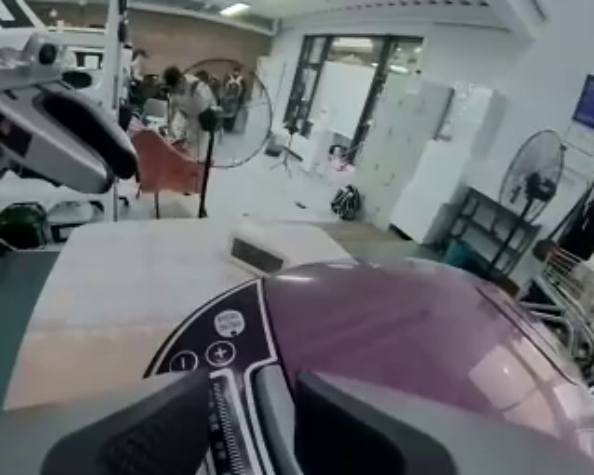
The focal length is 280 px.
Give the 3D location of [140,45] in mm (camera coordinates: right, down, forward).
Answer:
(-2930, -3797, 4328)

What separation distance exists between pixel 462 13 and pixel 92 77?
3.755m

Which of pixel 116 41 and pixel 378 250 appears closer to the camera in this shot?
pixel 116 41

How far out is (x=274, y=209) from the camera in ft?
10.520

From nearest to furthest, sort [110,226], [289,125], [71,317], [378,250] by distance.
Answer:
[71,317]
[110,226]
[378,250]
[289,125]

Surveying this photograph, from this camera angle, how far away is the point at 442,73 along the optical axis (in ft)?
9.784

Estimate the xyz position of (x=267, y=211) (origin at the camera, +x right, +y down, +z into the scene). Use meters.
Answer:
(-0.329, -0.293, 3.119)

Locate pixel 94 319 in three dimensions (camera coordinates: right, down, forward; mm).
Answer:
(-294, 122, 339)

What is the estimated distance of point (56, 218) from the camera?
1354 mm

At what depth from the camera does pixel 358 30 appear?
409.7cm

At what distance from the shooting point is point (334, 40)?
478.6cm

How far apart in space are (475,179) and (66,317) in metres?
3.327

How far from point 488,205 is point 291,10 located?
194.76 inches

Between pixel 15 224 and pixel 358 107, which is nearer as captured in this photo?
pixel 15 224

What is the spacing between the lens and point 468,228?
2807mm

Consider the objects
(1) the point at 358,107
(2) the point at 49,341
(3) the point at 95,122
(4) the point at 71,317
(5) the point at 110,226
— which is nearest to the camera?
(3) the point at 95,122

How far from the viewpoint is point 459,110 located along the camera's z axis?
2559mm

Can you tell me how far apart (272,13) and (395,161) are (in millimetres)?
4529

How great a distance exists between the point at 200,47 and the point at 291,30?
2003 mm

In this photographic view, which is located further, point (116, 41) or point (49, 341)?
point (116, 41)

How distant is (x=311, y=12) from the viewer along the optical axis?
4.589 m

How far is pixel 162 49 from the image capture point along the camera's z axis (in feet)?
15.035

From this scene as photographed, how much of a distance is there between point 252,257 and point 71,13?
270.38 inches
